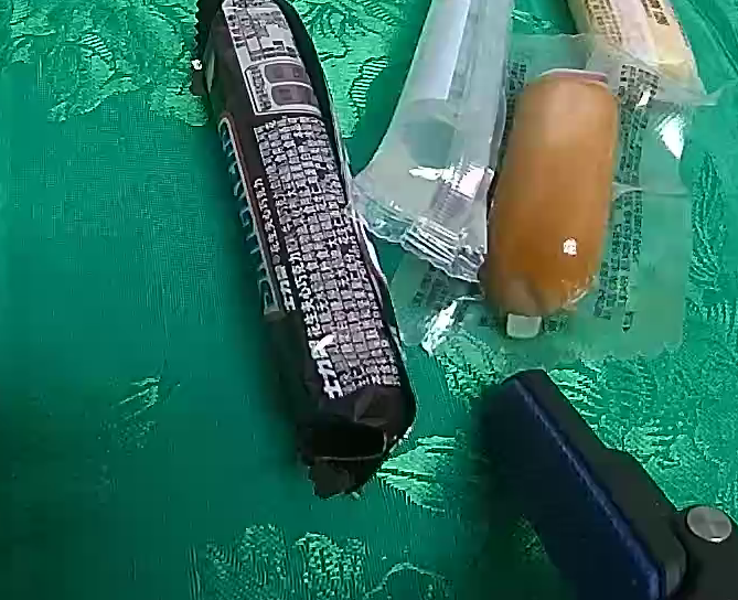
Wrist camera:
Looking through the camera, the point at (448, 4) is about fifteen centimetres away.
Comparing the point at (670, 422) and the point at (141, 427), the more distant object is the point at (670, 422).
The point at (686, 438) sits thirteen centimetres from the camera.
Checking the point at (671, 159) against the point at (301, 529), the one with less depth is the point at (301, 529).
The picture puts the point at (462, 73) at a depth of fourteen centimetres.
